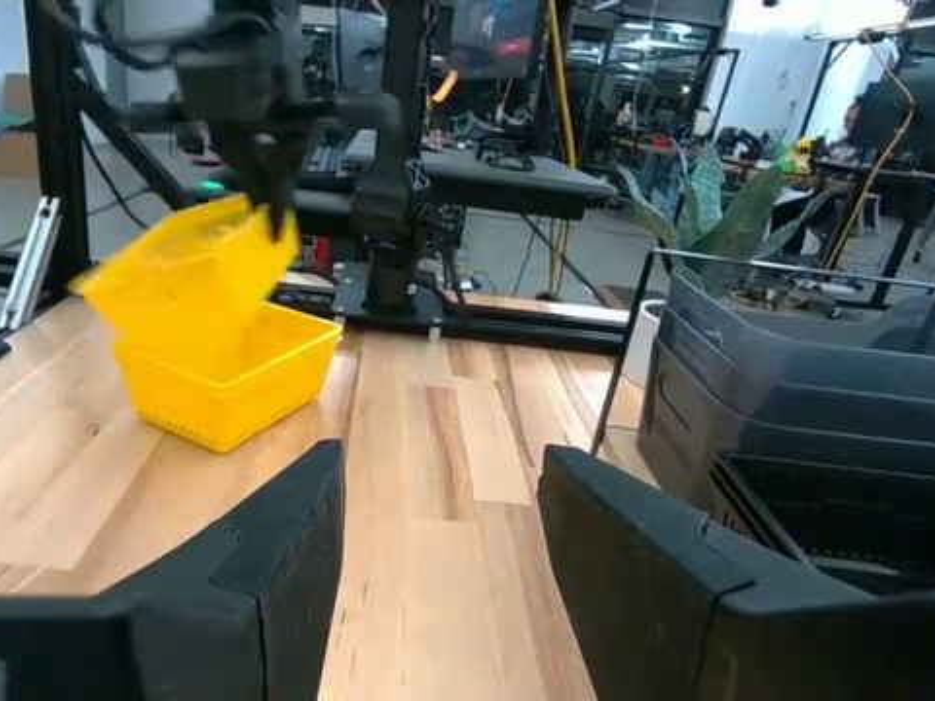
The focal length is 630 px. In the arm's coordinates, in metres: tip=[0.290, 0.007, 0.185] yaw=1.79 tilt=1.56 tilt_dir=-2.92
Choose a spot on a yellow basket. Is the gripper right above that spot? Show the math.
Yellow basket: at (172, 273)
Going straight down, the gripper lands: below the picture
Offset right in the picture ≈ -0.150 m
Offset up in the picture ≈ 0.307 m
Picture right, in the arm's axes = (cos(yaw), sin(yaw)) = (cos(1.79), sin(1.79)) = (-0.217, 0.976)
Picture up, in the arm's axes = (-sin(yaw), cos(yaw)) = (-0.976, -0.217)
Move = offset right × picture right + offset up × picture up = -0.150 × (-0.217, 0.976) + 0.307 × (-0.976, -0.217) = (-0.267, -0.213) m
Target = tip + move = (0.290, 0.007) + (-0.267, -0.213) = (0.023, -0.206) m
Length of the move = √((-0.267)² + (-0.213)²) = 0.342 m
Lined up (within 0.02 m)? 0.342 ≥ 0.02, so no
